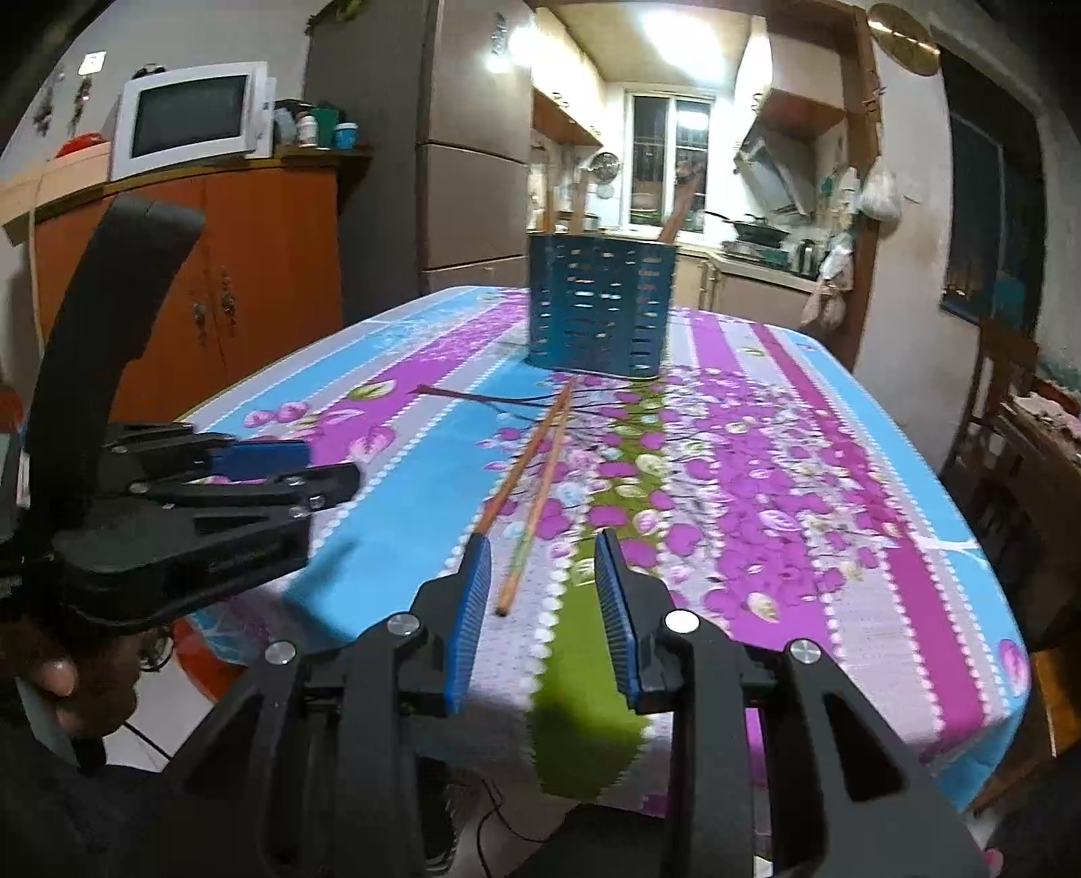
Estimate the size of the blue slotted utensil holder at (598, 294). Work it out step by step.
True span ≈ 13.9 cm
Opposite edges: (530, 299), (668, 312)
Span in the image = √((668 − 530)² + (312 − 299)²) = 139 px
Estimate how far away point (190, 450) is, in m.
0.127
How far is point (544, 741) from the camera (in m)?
0.126
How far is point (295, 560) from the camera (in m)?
0.105
